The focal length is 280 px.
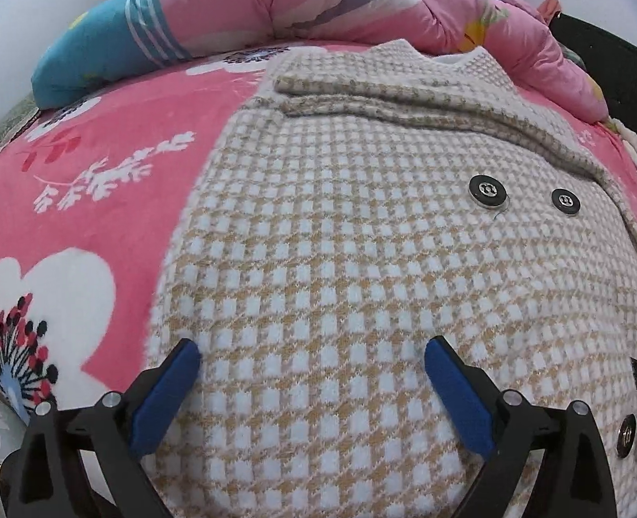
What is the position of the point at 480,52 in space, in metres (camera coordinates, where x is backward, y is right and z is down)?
(-0.317, 0.273, -0.347)

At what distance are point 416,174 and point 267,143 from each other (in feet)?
0.337

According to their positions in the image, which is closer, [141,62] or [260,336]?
[260,336]

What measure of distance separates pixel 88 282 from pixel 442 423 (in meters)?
0.188

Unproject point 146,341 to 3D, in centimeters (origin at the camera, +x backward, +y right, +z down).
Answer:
(-9.9, -7.2, 3.4)

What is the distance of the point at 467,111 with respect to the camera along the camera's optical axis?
0.195 metres

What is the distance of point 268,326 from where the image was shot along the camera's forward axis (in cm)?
11.1

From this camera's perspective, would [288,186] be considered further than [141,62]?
No

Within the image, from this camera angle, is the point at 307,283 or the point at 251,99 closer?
the point at 307,283

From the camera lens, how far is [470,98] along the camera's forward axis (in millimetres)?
190

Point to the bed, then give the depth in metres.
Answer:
(81, 178), 0.182 metres

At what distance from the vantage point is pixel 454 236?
139 millimetres

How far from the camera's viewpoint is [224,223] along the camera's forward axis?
133 millimetres

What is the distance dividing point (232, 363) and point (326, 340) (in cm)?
3.8

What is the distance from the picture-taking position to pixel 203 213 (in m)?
0.134

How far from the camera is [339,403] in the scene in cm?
9.1

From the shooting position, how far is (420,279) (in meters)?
0.124
